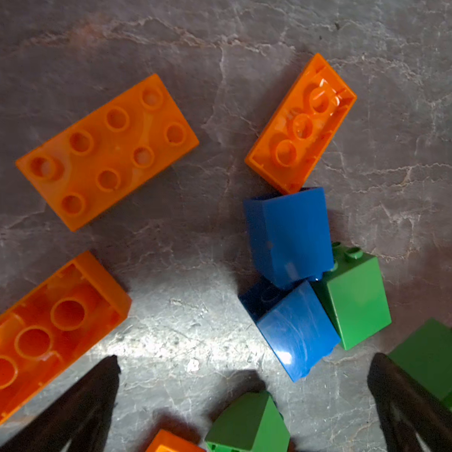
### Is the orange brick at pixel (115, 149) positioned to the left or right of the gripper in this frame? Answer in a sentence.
Relative to the end effector, the orange brick at pixel (115, 149) falls on the left.

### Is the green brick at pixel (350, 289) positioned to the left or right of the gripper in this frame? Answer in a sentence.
Relative to the end effector, the green brick at pixel (350, 289) falls on the right.

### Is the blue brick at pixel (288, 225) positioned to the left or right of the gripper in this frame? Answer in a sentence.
Relative to the end effector, the blue brick at pixel (288, 225) falls on the right.

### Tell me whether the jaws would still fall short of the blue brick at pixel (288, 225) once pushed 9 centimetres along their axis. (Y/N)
N

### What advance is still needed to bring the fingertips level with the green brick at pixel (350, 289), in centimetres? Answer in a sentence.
The approach depth from the fingertips to the green brick at pixel (350, 289) is about 4.1 centimetres.

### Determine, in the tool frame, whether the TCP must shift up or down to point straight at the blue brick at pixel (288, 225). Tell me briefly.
It's up.

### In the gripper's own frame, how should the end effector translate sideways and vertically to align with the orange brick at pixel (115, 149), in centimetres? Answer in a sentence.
The gripper should go 5.1 centimetres to the left and 6.6 centimetres up.

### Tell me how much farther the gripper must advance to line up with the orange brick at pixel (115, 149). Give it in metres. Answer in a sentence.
Measured along the approach axis, the fingertips are short of the orange brick at pixel (115, 149) by 0.045 metres.

